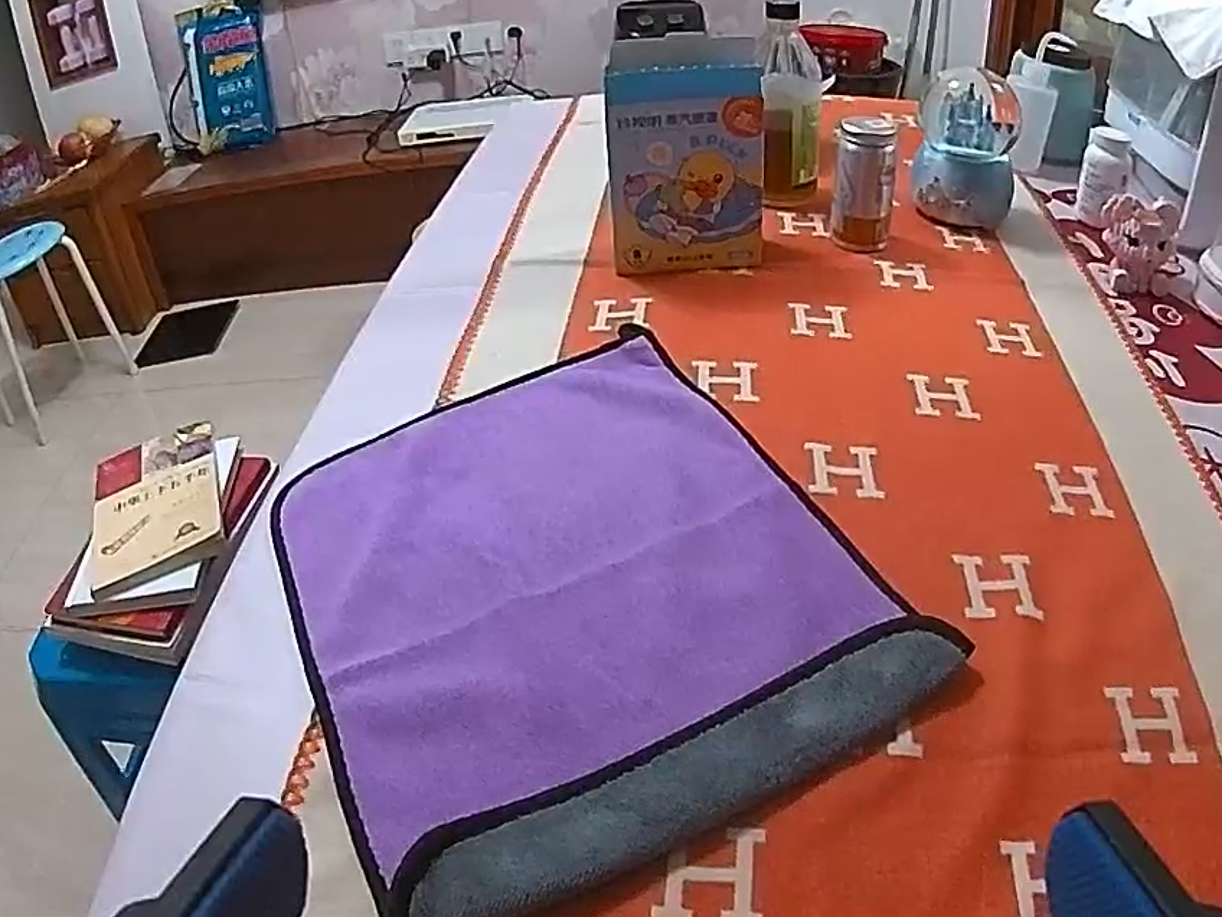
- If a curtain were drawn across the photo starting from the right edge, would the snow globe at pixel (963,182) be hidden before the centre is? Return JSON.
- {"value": "yes"}
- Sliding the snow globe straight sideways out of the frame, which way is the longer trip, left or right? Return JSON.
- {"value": "left"}
